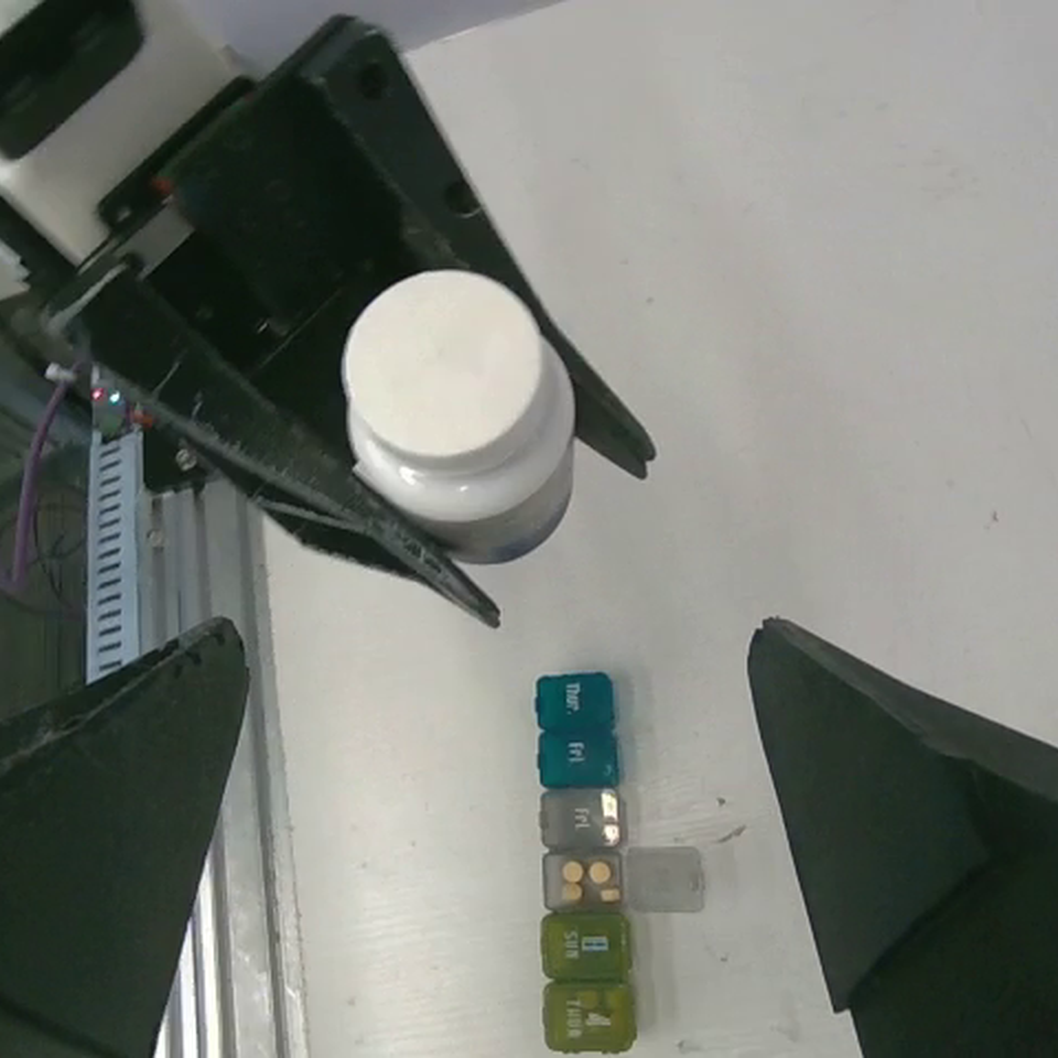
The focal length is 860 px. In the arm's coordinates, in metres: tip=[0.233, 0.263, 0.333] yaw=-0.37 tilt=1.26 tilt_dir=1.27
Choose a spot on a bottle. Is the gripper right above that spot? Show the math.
Bottle: at (457, 386)
Going straight down, the gripper lands at: (645, 788)
Error right in the image ≈ -0.008 m
Error up in the image ≈ 0.048 m
Image right, in the arm's axes = (cos(yaw), sin(yaw)) = (cos(-0.37), sin(-0.37)) = (0.932, -0.362)
Image up, in the arm's axes = (-sin(yaw), cos(yaw)) = (0.362, 0.932)
Move = error right · image right + error up · image up = -0.008 · (0.932, -0.362) + 0.048 · (0.362, 0.932) = (0.010, 0.048) m
New position = tip + move = (0.233, 0.263) + (0.010, 0.048) = (0.243, 0.311) m
Length of the move = √(0.010² + 0.048²) = 0.049 m
Lined up (within 0.02 m)? 0.049 ≥ 0.02, so no
